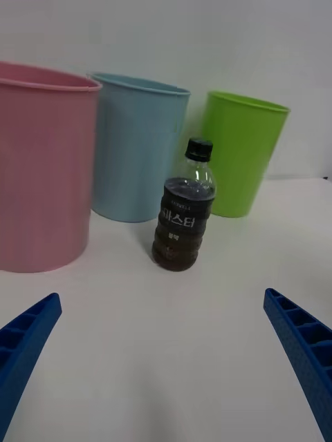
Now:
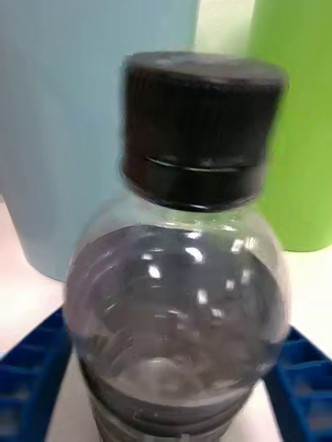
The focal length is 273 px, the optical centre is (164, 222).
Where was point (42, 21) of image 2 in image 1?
[141, 115]
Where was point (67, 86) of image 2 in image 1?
[143, 134]
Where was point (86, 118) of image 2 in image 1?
[147, 145]
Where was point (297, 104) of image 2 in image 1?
[224, 145]
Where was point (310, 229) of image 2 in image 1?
[233, 204]
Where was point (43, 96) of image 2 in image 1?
[134, 136]
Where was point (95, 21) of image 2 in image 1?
[157, 116]
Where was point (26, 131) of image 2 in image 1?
[123, 148]
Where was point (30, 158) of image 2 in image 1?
[121, 158]
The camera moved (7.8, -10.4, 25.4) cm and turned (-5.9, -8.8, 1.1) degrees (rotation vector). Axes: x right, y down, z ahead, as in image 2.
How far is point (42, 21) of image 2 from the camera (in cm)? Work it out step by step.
In image 1: (141, 115)
Lens distortion: small
With the camera's turn undone = (141, 115) rotated by (5.9, 8.8, -1.1) degrees = (181, 81)
Disparity in x = 181 - 42 = 139 px
Pixels from centre = 181 - 164 = 17 px
Depth = (focal length * move right - pixels from centre * move ahead) / disparity = (273 * 7.8 - 17 * 25.4) / 139 = (2129.4 - 431.8) / 139 = 1697.6 / 139 = 12.2 cm
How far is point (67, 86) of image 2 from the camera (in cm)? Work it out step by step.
In image 1: (143, 134)
Lens distortion: small
With the camera's turn undone = (143, 134) rotated by (5.9, 8.8, -1.1) degrees = (183, 102)
Disparity in x = 183 - 67 = 116 px
Pixels from centre = 183 - 164 = 19 px
Depth = (focal length * move right - pixels from centre * move ahead) / disparity = (273 * 7.8 - 19 * 25.4) / 116 = (2129.4 - 482.6) / 116 = 1646.8 / 116 = 14.2 cm
